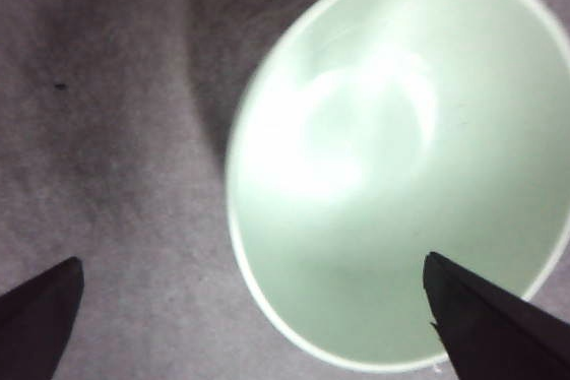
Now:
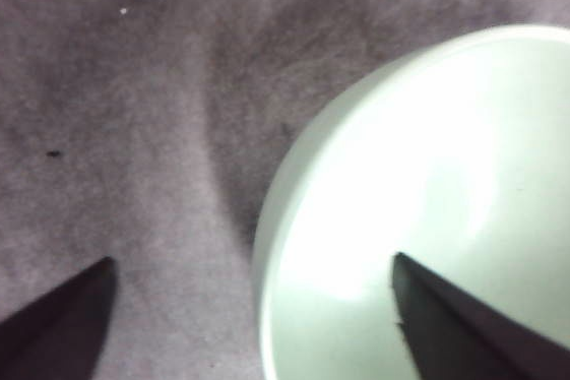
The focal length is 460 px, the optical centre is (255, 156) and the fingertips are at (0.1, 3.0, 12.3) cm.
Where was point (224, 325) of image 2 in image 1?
[209, 243]
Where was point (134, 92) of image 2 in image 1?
[126, 35]
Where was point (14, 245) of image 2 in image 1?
[28, 164]
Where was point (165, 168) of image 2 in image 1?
[154, 101]
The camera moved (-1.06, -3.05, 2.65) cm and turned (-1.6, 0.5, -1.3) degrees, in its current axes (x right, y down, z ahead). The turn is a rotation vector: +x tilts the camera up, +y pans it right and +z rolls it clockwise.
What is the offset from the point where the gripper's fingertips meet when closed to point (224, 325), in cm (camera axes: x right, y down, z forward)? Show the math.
Match in image 1: (209, 243)
Lens distortion: small
Corrected for the turn = (209, 243) rotated by (1.6, -0.5, 1.3) degrees = (203, 229)
Parallax in y = 229 - 325 = -96 px
Pixels from centre = 229 - 156 = 73 px
Depth = (focal length * move down - pixels from centre * move ahead) / parallax = (460 * (-3.05) - 73 * 2.65) / (-96) = (-1403 - 193.45) / (-96) = -1596.45 / (-96) = 16.6 cm
Right of the camera = (x - centre x) * depth / focal length = (224 - 255) * 16.6 / 460 = -1.1 cm
Down from the camera = (y - centre y) * depth / focal length = (325 - 156) * 16.6 / 460 = 6.1 cm
Offset = (right, down, depth) - fingertips = (-1.1, 6.1, 16.6) - (0.1, 3.0, 12.3) = (-1.2, 3.1, 4.3) cm
Between the fingers? no
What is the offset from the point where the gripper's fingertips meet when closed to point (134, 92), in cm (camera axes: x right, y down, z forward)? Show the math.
Match in image 1: (126, 35)
Lens distortion: small
Corrected for the turn = (126, 35) rotated by (1.6, -0.5, 1.3) degrees = (124, 18)
Parallax in y = 18 - 92 = -74 px
Pixels from centre = 18 - 156 = -138 px
Depth = (focal length * move down - pixels from centre * move ahead) / parallax = (460 * (-3.05) - (-138) * 2.65) / (-74) = (-1403 - (-365.7)) / (-74) = -1037.3 / (-74) = 14.0 cm
Right of the camera = (x - centre x) * depth / focal length = (134 - 255) * 14.0 / 460 = -3.7 cm
Down from the camera = (y - centre y) * depth / focal length = (92 - 156) * 14.0 / 460 = -1.9 cm
Offset = (right, down, depth) - fingertips = (-3.7, -1.9, 14.0) - (0.1, 3.0, 12.3) = (-3.8, -4.9, 1.7) cm
Between the fingers? no
